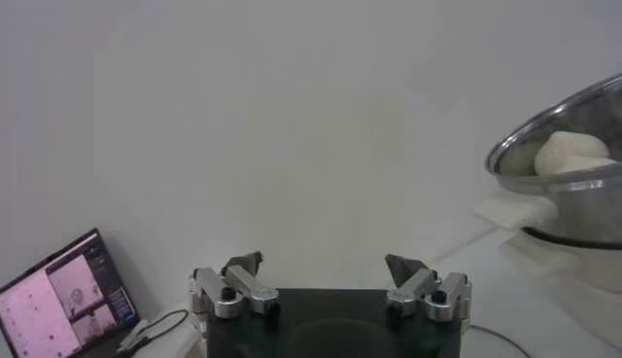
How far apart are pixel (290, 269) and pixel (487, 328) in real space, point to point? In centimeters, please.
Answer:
approx. 39.8 centimeters
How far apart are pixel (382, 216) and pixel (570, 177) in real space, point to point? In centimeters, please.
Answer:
approx. 42.9 centimeters
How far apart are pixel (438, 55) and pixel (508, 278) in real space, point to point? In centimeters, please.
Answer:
approx. 42.2 centimeters
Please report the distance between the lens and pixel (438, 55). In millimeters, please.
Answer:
approx. 620 millimeters
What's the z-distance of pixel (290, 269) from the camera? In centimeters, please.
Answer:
approx. 71.5 centimeters
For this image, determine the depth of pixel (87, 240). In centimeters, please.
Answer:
approx. 69.7 centimeters
